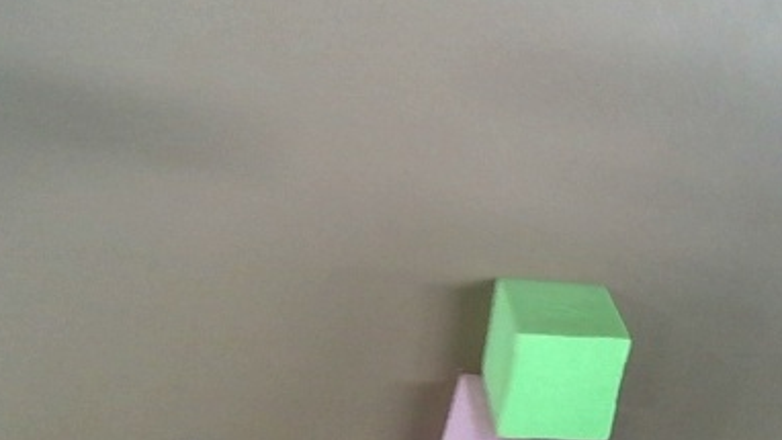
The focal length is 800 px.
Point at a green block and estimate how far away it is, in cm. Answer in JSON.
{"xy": [557, 336], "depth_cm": 37.0}
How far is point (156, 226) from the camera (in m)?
0.384
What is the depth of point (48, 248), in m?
0.379
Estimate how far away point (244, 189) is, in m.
0.385
